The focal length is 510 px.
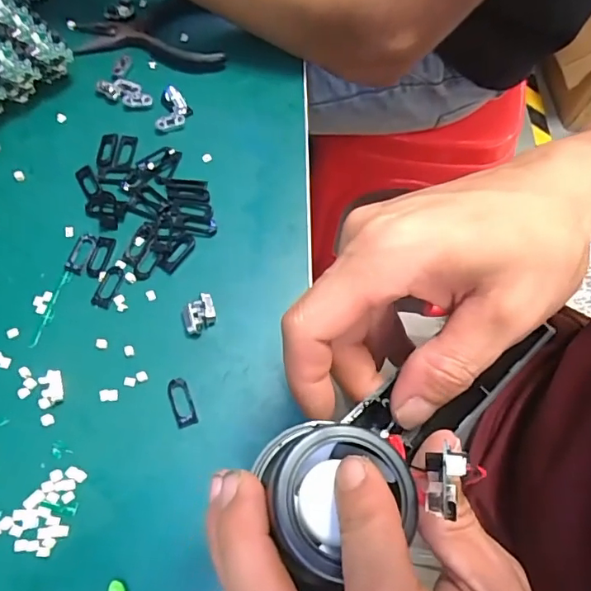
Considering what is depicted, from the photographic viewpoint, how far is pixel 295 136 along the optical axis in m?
0.373

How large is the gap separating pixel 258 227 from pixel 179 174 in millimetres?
69

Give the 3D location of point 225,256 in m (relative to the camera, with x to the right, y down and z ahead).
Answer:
(-0.046, -0.025, 0.332)

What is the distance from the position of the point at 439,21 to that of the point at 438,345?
282 mm

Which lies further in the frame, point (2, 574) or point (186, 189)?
point (186, 189)

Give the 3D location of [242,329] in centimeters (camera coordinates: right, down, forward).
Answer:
(-3.3, 2.2, 31.4)

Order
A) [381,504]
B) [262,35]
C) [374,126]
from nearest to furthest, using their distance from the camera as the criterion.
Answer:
[381,504] → [262,35] → [374,126]

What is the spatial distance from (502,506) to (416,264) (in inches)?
9.48

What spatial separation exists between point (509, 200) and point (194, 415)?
19.8 cm

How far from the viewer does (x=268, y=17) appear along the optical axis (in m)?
0.370

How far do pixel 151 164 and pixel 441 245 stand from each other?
0.800 ft

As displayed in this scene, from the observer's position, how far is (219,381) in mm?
298

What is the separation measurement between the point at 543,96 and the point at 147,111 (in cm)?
116.4

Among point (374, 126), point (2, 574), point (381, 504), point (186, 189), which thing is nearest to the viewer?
point (381, 504)

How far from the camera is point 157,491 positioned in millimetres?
272

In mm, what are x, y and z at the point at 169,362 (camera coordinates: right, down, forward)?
(-75, 40, 300)

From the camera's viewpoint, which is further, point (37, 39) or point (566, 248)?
point (37, 39)

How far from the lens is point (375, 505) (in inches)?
6.08

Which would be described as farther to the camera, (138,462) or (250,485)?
(138,462)

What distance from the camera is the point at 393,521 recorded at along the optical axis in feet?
0.492

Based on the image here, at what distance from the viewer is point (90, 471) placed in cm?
27.5

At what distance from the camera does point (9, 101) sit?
37.2 cm

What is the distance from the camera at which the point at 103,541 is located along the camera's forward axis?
0.859ft
